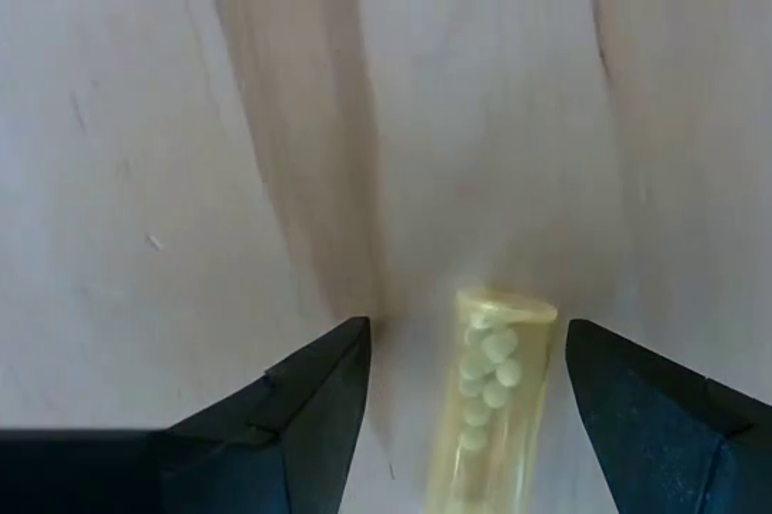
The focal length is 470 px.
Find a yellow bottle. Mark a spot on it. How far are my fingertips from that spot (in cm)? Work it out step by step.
Where the fingertips would meet: at (479, 341), depth ≈ 11.0 cm
Yellow bottle: at (482, 461), depth ≈ 12.0 cm
Ahead = object depth − fingertip depth = 12.0 − 11.0 = 1.0 cm
Right of the fingertips ≈ 0.2 cm
Down from the fingertips ≈ 3.3 cm
Straight-line distance = √(ahead² + right² + down²) = √(1.0² + 0.2² + 3.3²) = 3.5 cm
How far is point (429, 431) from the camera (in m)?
0.124
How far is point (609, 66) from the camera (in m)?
0.113
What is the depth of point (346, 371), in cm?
8.3
